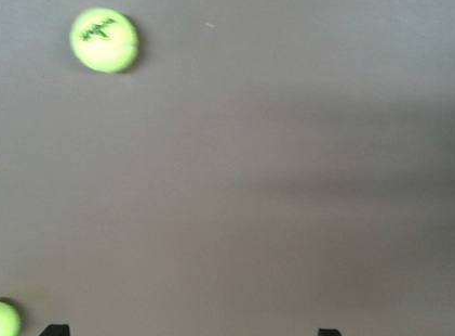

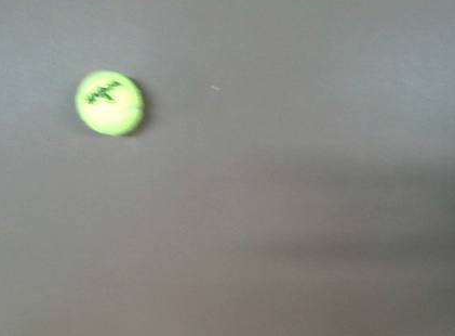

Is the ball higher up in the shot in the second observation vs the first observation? No
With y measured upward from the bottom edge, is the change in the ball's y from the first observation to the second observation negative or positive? Negative
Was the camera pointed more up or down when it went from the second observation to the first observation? Down
